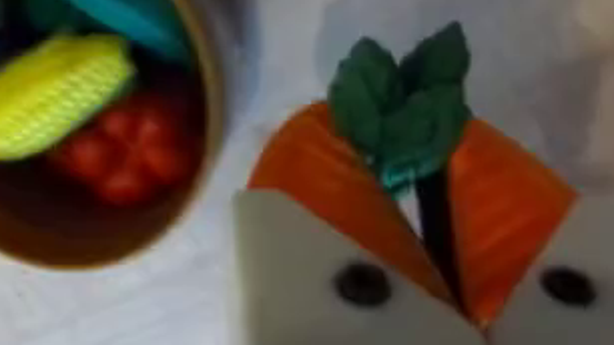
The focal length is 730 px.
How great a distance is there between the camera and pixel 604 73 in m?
0.337

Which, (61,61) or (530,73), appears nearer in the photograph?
(61,61)

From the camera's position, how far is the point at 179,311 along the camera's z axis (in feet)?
1.280

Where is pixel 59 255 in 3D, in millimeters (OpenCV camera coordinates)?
(-103, 35, 297)

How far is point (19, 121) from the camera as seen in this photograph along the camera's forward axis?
283 mm

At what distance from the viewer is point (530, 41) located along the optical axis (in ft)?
1.112

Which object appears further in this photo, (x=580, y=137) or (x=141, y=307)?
(x=141, y=307)

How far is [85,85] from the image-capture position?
280 millimetres

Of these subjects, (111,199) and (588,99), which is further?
(588,99)

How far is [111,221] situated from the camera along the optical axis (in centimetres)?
31.1

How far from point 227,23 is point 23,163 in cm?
11.4

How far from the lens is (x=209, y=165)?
27.4cm

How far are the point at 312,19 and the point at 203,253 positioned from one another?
13.3cm

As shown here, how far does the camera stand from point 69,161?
0.306 meters

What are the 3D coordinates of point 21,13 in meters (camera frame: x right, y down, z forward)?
(-0.124, -0.069, 0.302)

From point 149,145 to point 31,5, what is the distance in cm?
8.0

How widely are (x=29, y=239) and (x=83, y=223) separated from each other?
0.024 meters
